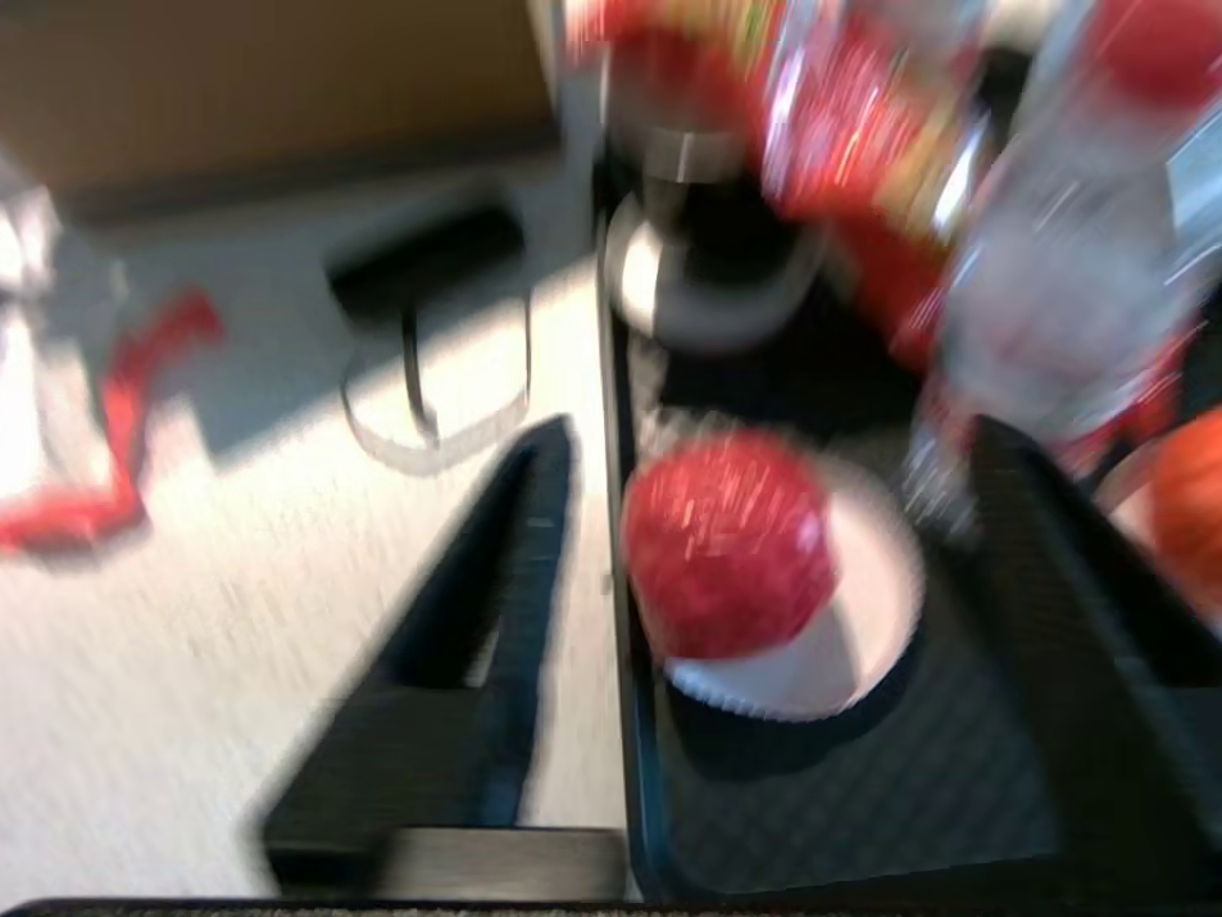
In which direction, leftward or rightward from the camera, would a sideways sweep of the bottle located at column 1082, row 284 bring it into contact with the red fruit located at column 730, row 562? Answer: Leftward
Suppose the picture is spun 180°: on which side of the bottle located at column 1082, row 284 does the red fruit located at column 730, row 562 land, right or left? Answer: Right
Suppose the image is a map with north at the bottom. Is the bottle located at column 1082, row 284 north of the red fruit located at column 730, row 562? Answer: No
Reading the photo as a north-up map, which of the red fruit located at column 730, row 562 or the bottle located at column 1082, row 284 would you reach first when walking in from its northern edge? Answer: The bottle
